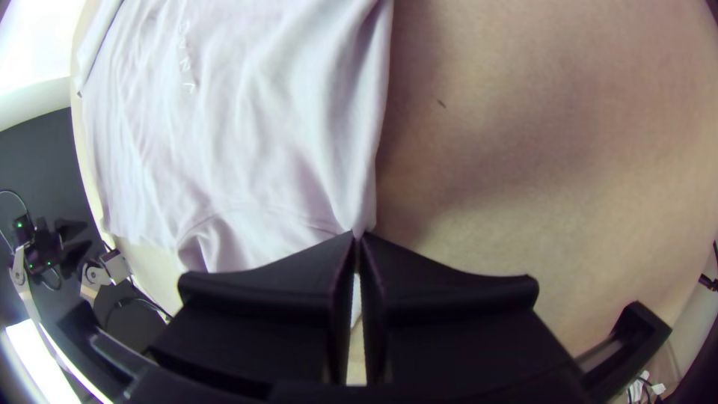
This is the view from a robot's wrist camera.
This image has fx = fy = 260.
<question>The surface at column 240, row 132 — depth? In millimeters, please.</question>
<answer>130 millimeters or so.</answer>
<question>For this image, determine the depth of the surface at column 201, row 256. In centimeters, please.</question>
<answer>Approximately 18.0 centimeters.</answer>
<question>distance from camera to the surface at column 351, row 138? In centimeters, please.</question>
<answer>Estimated at 10.8 centimeters.</answer>
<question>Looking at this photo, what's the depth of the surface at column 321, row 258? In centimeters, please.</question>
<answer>6.8 centimeters or so.</answer>
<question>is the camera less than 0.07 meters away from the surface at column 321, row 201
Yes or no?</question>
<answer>no</answer>
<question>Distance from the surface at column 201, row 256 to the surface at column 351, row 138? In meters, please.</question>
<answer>Close to 0.170 meters.</answer>
